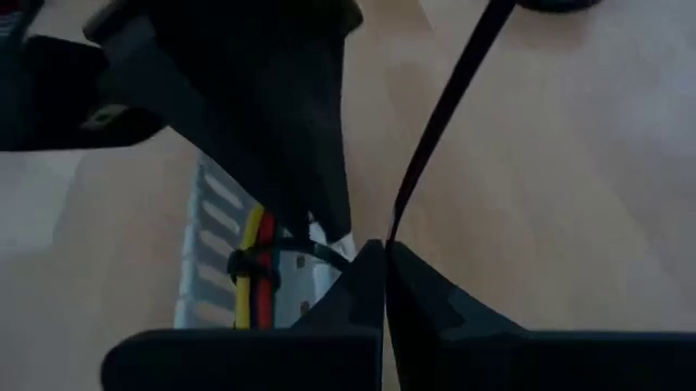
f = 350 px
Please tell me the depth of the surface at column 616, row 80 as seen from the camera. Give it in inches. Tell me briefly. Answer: The depth is 8.9 inches.
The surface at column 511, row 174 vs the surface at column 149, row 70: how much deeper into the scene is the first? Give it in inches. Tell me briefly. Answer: Roughly 3.7 inches farther from the camera.
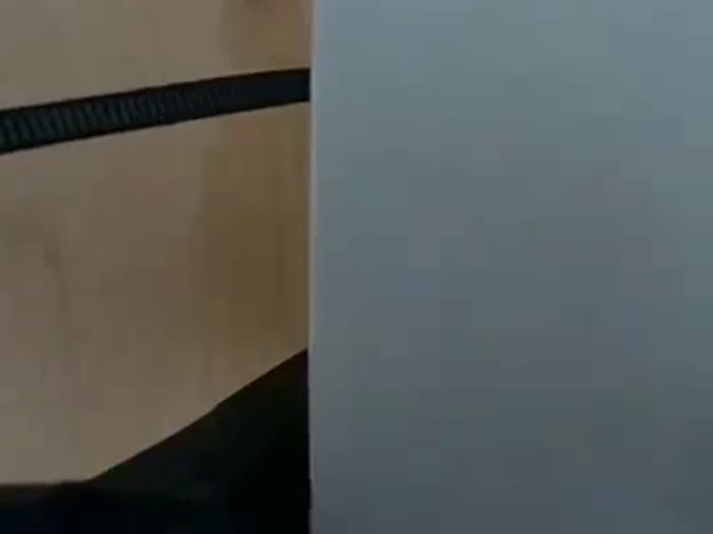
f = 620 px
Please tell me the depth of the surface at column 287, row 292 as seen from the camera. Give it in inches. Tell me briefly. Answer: The depth is 4.5 inches.
